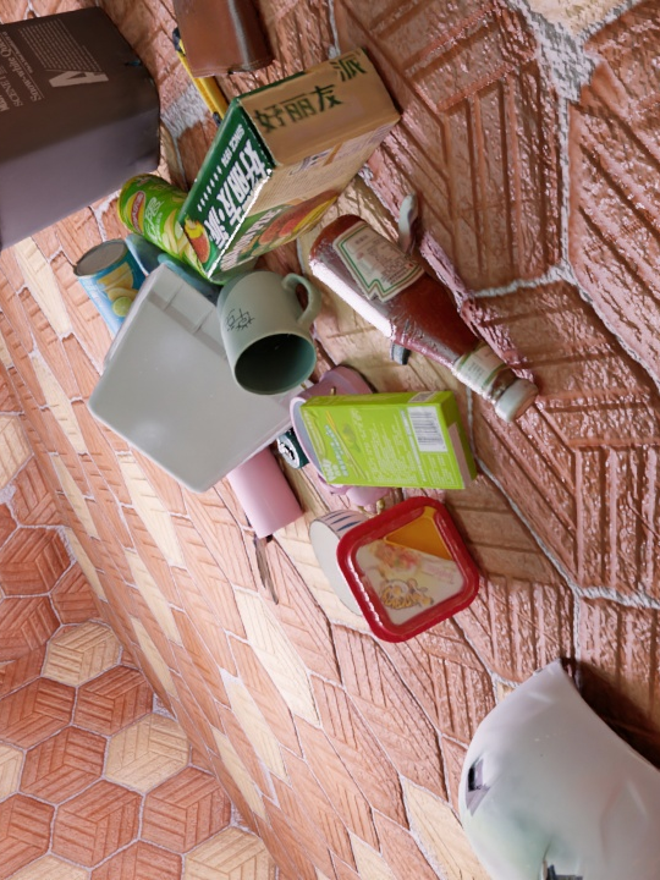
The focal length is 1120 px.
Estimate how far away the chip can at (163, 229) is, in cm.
120.2
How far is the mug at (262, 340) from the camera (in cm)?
108.9
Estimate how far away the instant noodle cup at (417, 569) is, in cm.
108.2
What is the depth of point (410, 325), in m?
0.820
